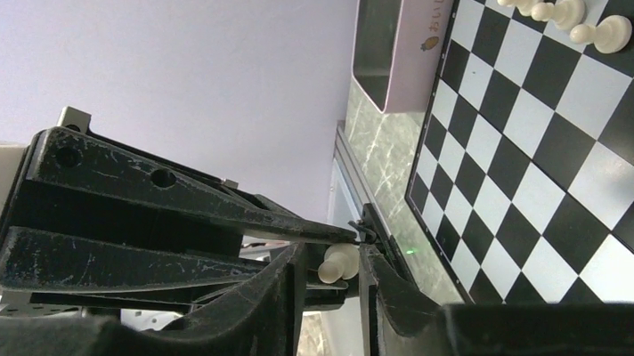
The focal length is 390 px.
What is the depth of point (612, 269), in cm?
18.7
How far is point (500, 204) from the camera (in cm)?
26.3
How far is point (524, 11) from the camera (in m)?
0.22
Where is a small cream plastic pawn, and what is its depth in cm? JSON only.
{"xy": [609, 36], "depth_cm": 17.1}
